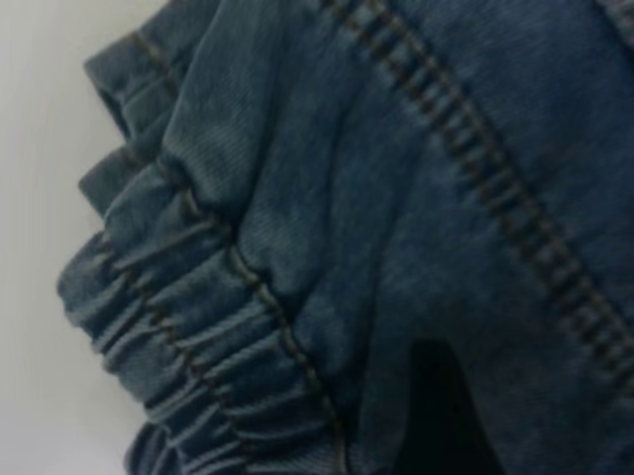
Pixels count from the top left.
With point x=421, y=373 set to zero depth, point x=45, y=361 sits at 9.1 centimeters.
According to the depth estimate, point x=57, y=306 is 19.9 centimeters from the camera.
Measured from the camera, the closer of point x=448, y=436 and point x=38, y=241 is point x=448, y=436.
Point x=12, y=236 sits 20.3 centimeters from the camera.
